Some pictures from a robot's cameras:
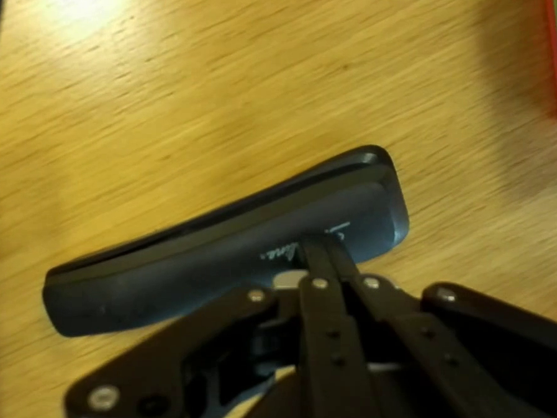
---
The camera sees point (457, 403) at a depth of 7.8cm.
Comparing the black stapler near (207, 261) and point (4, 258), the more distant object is point (4, 258).
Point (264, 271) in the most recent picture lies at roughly 17.6cm from the camera.
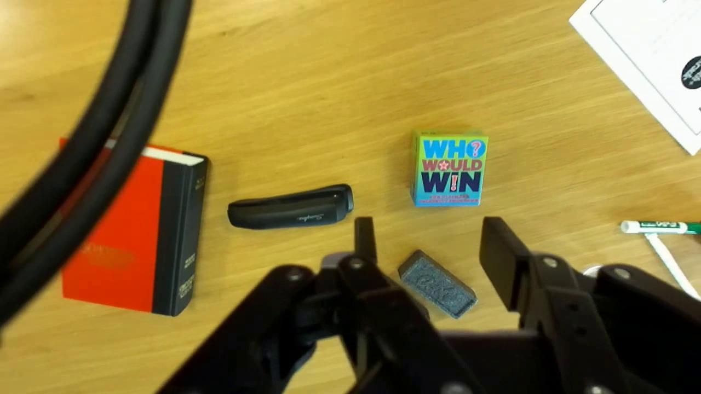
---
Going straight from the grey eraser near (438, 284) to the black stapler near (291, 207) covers 26.0cm.
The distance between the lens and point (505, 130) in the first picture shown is 23.3cm.
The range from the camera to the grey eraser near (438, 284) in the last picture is 62.0cm.
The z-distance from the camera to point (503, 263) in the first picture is 24.3cm.
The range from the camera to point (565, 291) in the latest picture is 10.3cm.
